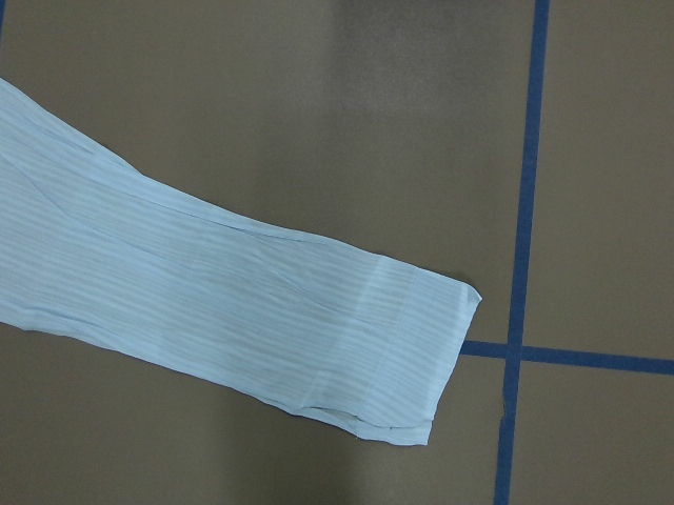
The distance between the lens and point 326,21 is 0.352 metres.
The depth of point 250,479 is 0.345 metres.
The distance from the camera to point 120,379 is 0.350 metres.
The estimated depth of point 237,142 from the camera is 0.352 metres.
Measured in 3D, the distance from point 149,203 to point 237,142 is 0.078 metres.
